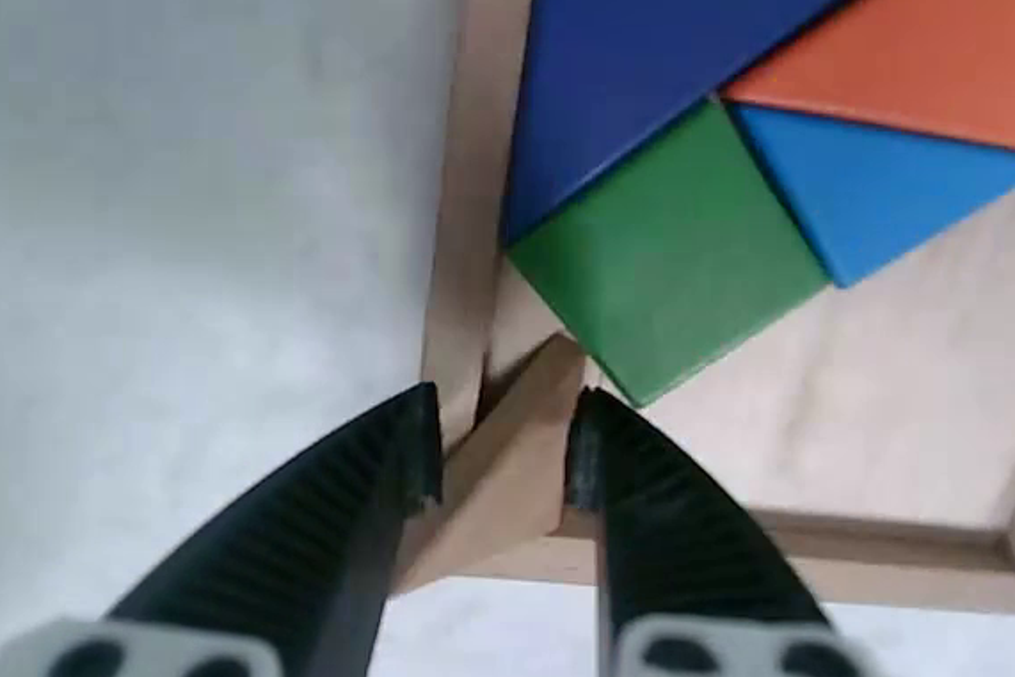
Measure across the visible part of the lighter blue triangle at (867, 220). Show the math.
Real size ≈ 2.1 cm
Edge pixels: (857, 281), (884, 128)
Apparent size = √((884 - 857)² + (281 - 128)²) = 155 px
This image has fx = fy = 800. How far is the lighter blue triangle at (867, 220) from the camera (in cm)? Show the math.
Distance from the camera = focal length · real size / apparent size = 800 · 2.1 / 155 = 10.8 cm
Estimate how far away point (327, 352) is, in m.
0.136
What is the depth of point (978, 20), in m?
0.106
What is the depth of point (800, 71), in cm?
10.7
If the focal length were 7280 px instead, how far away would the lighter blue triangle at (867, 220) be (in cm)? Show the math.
Distance from the camera = focal length · real size / apparent size = 7280 · 2.1 / 155 = 98.6 cm
